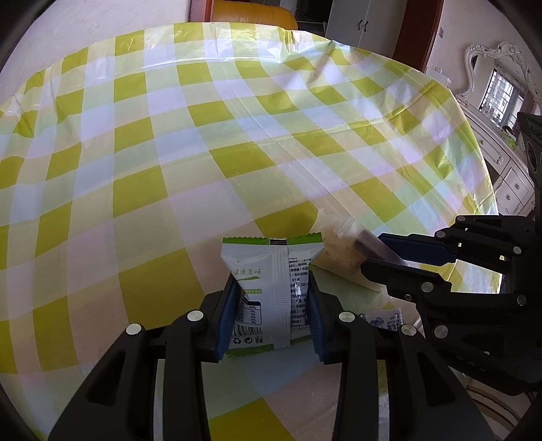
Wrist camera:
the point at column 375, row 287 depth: 13.7 cm
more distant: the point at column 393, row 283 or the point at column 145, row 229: The point at column 145, row 229
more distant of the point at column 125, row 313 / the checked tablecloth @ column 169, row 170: The checked tablecloth @ column 169, row 170
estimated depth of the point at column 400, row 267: 10.3 cm
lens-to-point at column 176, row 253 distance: 13.8 cm
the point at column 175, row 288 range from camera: 12.2 cm
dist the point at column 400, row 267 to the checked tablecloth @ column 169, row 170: 21.5 cm
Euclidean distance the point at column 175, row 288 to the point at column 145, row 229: 5.9 cm
